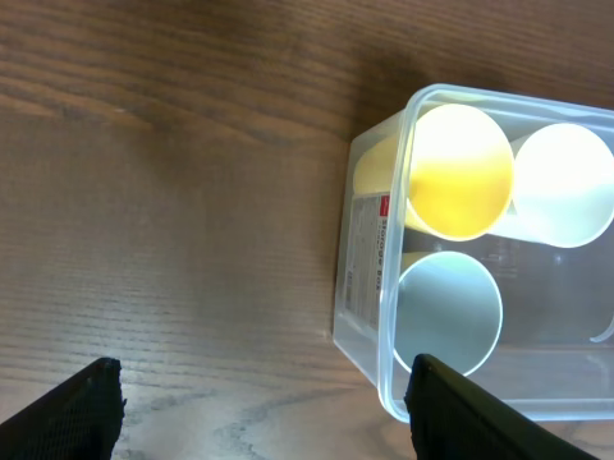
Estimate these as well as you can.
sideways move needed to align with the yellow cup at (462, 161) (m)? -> right by 0.129 m
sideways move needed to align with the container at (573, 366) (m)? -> right by 0.276 m
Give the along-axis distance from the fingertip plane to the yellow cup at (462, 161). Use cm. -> 18.9 cm
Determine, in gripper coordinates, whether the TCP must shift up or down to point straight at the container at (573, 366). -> down
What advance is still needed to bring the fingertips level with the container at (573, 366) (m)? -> 0.206 m
